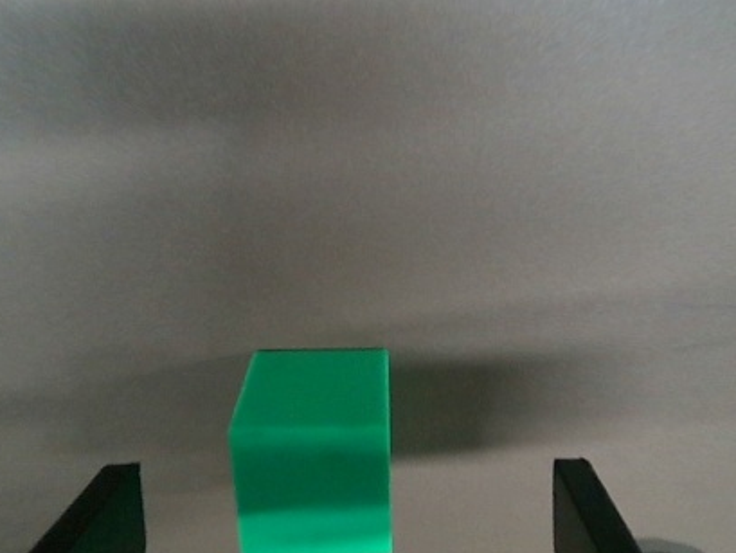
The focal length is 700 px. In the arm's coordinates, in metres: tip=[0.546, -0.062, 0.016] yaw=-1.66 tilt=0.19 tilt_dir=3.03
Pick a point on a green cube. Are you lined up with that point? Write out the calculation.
Green cube: at (312, 413)
Going straight down, the gripper lands at: (349, 472)
Offset right in the image ≈ -0.008 m
Offset up in the image ≈ 0.020 m
Image right, in the arm's axes = (cos(yaw), sin(yaw)) = (cos(-1.66), sin(-1.66)) = (-0.089, -0.996)
Image up, in the arm's axes = (-sin(yaw), cos(yaw)) = (0.996, -0.089)
Move = offset right × image right + offset up × image up = -0.008 × (-0.089, -0.996) + 0.020 × (0.996, -0.089) = (0.021, 0.006) m
New position = tip + move = (0.546, -0.062) + (0.021, 0.006) = (0.567, -0.056) m
Length of the move = √(0.021² + 0.006²) = 0.022 m
Lined up (within 0.02 m)? 0.022 ≥ 0.02, so no
